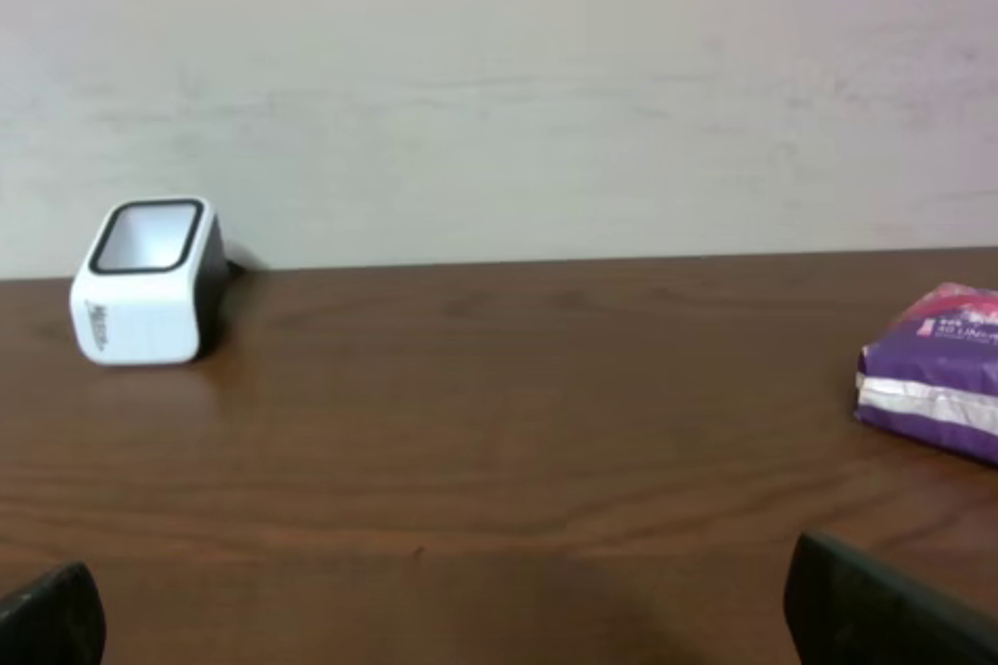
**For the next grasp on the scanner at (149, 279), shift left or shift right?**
left

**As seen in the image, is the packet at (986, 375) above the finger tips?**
yes

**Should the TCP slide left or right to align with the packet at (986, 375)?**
right

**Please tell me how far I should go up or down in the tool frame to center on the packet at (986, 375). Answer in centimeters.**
down by 7.4 centimeters

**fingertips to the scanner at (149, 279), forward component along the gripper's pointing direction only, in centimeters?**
roughly 35.7 centimeters

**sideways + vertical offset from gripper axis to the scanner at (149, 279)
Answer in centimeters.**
left by 18.6 centimeters, then down by 6.5 centimeters

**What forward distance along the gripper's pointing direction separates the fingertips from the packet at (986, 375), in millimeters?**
roughly 232 millimeters

